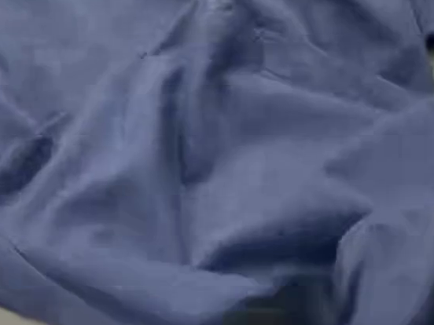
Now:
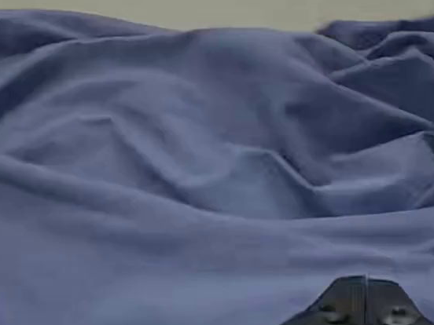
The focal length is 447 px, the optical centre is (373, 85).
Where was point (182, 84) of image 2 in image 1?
out of view
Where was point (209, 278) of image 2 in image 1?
[151, 9]
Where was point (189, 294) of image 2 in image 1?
[130, 21]
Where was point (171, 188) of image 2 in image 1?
out of view
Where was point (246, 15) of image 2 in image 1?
out of view
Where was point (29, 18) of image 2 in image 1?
out of view
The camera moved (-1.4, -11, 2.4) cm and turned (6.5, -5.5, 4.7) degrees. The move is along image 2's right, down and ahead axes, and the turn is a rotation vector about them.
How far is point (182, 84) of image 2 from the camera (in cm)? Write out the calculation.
Match in image 1: out of view, so can't triangulate
Depth ≈ 30.5 cm
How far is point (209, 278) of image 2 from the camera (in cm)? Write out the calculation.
Match in image 1: (151, 9)
Lens distortion: too large to triangulate
Depth ≈ 21.5 cm
